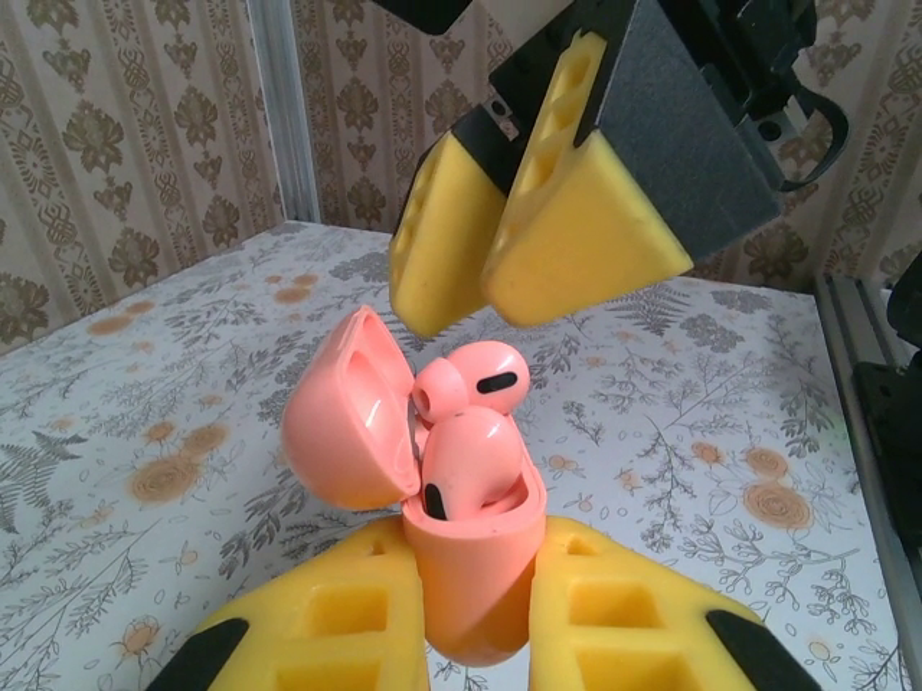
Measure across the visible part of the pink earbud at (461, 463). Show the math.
Actual size ~ 1.5 cm
Endpoints: (422, 463), (522, 463)
Apparent size = 522 - 422 = 100 px
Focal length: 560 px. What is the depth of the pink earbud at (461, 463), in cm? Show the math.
Depth = focal length * actual size / apparent size = 560 * 1.5 / 100 = 8.4 cm
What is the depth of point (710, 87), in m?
0.123
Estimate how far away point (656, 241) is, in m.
0.110
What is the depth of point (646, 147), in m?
0.108
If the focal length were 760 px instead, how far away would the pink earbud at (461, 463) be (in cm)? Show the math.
Depth = focal length * actual size / apparent size = 760 * 1.5 / 100 = 11.4 cm
